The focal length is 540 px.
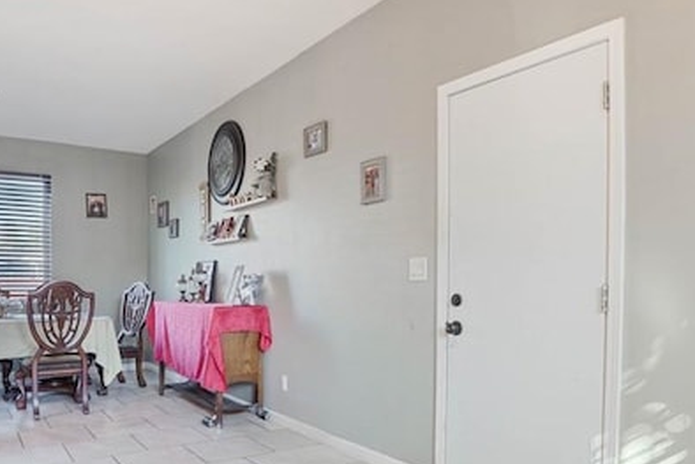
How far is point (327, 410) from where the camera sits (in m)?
3.44

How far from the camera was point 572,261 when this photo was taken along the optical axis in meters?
2.21

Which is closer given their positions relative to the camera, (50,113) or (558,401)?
(558,401)

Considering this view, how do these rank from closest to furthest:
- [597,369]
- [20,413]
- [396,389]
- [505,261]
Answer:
[597,369]
[505,261]
[396,389]
[20,413]

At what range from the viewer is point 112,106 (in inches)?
195

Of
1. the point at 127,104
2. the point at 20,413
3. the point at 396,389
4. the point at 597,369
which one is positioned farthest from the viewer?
the point at 127,104

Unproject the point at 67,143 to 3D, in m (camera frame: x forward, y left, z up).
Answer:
(6.18, 3.21, 1.00)

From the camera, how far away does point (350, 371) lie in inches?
130

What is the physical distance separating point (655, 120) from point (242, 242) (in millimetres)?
3234

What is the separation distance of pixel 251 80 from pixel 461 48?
82.6 inches

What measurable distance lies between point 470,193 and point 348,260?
0.99m

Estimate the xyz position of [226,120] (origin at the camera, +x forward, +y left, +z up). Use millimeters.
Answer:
(4835, 1070, 963)

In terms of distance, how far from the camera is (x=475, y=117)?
2647 mm

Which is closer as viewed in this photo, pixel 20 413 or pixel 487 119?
pixel 487 119

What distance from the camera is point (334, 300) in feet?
11.4

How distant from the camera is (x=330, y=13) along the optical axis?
337 cm

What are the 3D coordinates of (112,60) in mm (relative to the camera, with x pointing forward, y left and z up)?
(3944, 1697, 1217)

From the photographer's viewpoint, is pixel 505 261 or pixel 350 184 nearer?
pixel 505 261

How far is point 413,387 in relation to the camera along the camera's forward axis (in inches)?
113

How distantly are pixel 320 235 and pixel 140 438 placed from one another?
1.81 metres

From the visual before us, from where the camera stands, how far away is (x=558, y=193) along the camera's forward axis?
2.28 meters

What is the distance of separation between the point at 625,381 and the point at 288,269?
2437 millimetres

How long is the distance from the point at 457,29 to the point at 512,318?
142 centimetres
